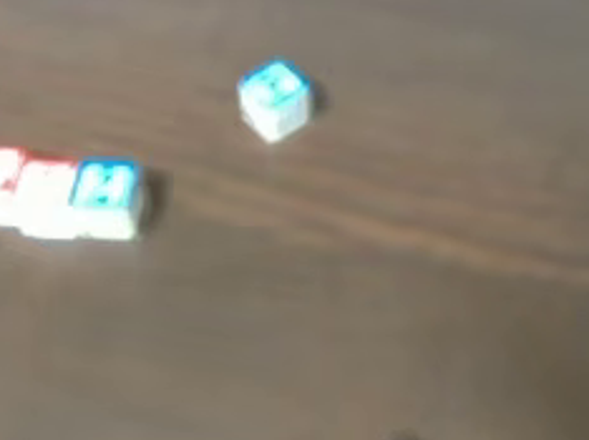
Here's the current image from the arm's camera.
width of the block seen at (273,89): 4.2 centimeters
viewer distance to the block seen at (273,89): 47.2 centimeters
